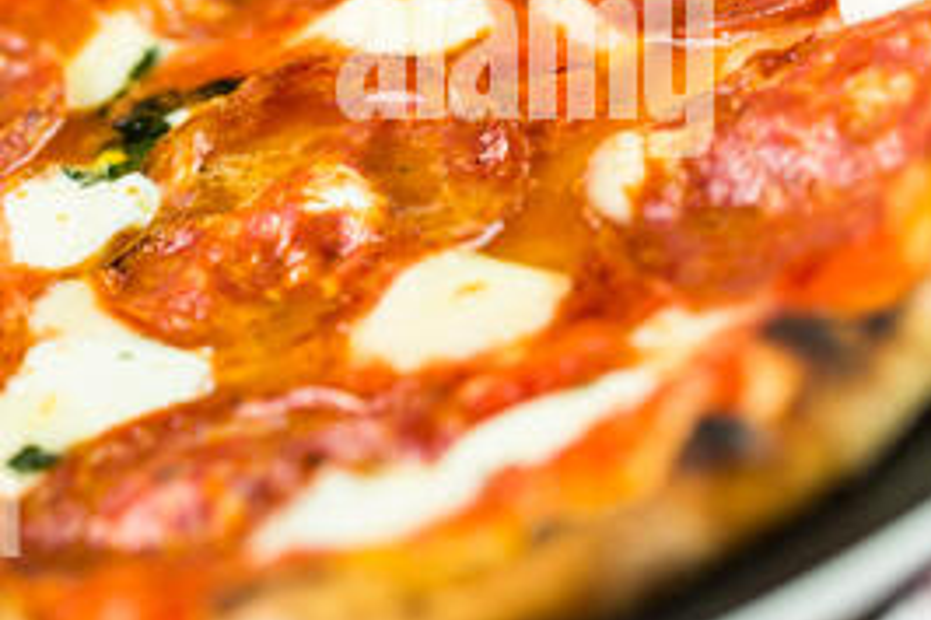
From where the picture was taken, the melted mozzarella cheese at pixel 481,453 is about 52.3 cm away.
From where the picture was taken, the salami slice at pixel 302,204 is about 60.2 cm away.
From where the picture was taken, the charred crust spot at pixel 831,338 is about 51.5 cm away.
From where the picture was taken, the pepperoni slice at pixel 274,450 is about 53.9 cm away.
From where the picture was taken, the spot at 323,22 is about 67.1 cm away.
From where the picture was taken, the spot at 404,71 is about 64.1 cm away.
